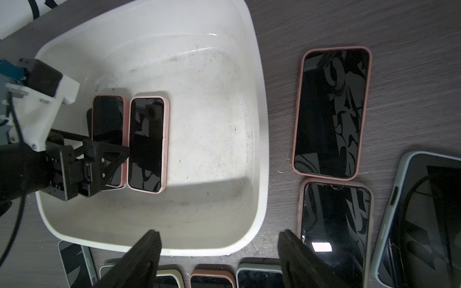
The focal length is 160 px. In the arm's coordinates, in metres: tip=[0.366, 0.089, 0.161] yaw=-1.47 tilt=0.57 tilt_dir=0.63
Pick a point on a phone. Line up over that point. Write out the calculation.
Phone: at (108, 115)
Where the gripper would land: (255, 187)
Offset right in the image: about -0.261 m
Offset up in the image: about 0.103 m
Image right, in the arm's axes = (cos(yaw), sin(yaw)) = (cos(-1.47), sin(-1.47)) = (0.101, -0.995)
Image up, in the arm's axes = (-sin(yaw), cos(yaw)) = (0.995, 0.101)
Move = offset right * image right + offset up * image up = -0.261 * (0.101, -0.995) + 0.103 * (0.995, 0.101) = (0.076, 0.270) m
New position = tip + move = (0.366, 0.089) + (0.076, 0.270) = (0.442, 0.359) m
Distance to move = sqrt(0.076^2 + 0.270^2) = 0.280 m
Already lined up (within 0.02 m)? 0.280 >= 0.02, so no
